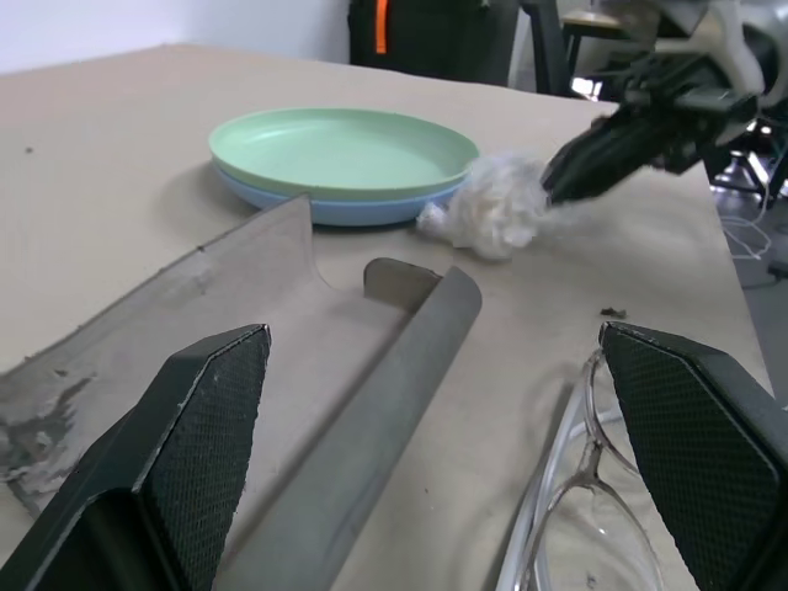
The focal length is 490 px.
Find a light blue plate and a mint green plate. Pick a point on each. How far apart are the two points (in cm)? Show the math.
Light blue plate: at (357, 214), depth: about 28.9 cm
Mint green plate: at (373, 159), depth: about 39.2 cm
Difference in the image plane: about 6.3 cm
Depth difference = 39.2 - 28.9 = 10.3 cm
Total distance = sqrt(difference in the image plane^2 + depth difference^2) = sqrt(6.3^2 + 10.3^2) = 12.1 cm
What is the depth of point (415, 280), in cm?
22.5
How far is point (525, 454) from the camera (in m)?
0.177
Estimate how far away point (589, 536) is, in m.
0.153
